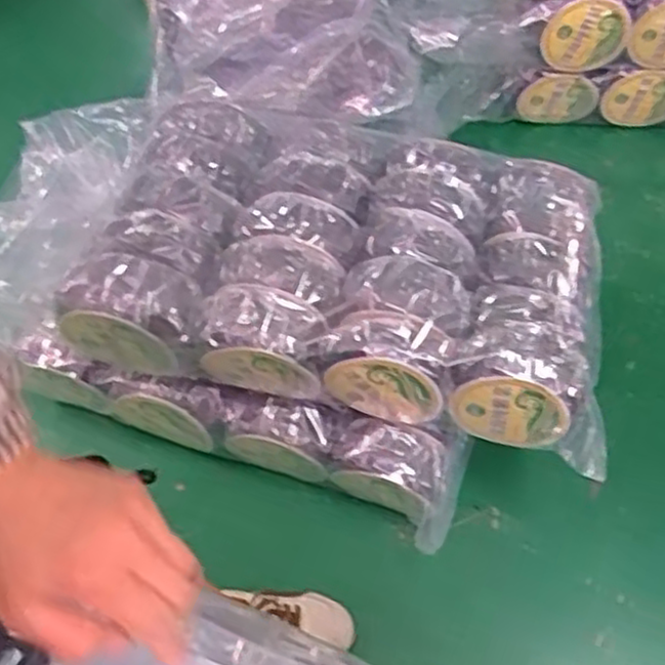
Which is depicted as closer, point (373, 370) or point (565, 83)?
point (373, 370)

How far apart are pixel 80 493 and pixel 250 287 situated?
0.570m

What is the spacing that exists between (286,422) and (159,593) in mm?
670

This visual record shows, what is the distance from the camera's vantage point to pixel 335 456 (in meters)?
1.044

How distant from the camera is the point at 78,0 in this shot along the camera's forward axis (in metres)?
1.875

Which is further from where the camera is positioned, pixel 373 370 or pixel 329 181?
pixel 329 181

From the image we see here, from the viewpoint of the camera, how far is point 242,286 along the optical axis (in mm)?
954

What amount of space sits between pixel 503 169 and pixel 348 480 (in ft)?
1.627

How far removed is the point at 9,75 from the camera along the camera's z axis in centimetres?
200.0

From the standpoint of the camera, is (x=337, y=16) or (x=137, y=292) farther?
(x=337, y=16)

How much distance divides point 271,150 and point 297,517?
56.1 centimetres

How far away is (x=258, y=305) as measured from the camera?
3.124 ft

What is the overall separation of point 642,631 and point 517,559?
199 mm

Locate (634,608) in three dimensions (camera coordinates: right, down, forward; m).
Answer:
(0.436, 0.397, 1.058)

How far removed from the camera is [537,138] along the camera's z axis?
142.9 cm

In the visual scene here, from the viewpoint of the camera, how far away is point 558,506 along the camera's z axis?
1127 mm

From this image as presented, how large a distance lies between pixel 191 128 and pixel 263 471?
0.524 meters

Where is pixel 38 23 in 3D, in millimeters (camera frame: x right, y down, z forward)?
(-721, -767, 1932)

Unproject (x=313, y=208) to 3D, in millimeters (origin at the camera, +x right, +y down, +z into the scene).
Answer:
(-24, -166, 1011)

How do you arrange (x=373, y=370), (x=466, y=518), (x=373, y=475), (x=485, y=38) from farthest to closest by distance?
(x=485, y=38)
(x=466, y=518)
(x=373, y=475)
(x=373, y=370)

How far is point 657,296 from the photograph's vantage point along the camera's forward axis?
127.6 centimetres

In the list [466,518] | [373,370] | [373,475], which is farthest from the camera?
[466,518]

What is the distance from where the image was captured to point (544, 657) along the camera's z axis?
41.92 inches
